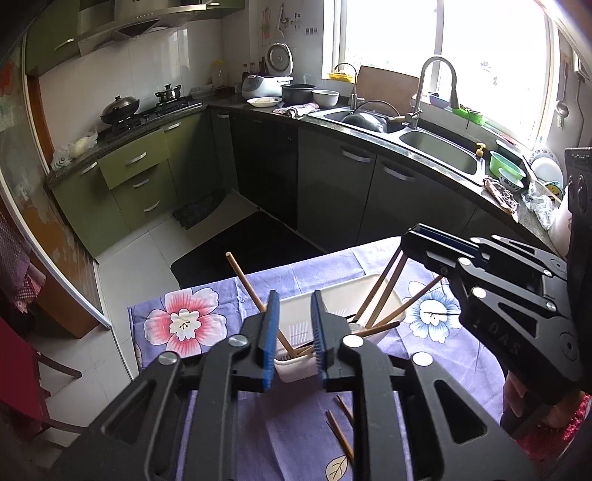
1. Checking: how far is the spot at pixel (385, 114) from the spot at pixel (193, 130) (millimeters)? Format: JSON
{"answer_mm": 1268}
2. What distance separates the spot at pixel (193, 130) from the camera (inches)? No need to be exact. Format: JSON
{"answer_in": 54}
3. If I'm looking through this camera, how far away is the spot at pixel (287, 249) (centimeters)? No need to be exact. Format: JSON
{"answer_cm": 142}
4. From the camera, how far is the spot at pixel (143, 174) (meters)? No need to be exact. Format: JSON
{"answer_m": 1.27}
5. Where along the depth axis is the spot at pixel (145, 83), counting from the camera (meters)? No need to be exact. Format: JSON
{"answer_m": 1.25}
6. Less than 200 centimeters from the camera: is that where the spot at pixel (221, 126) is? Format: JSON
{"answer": true}
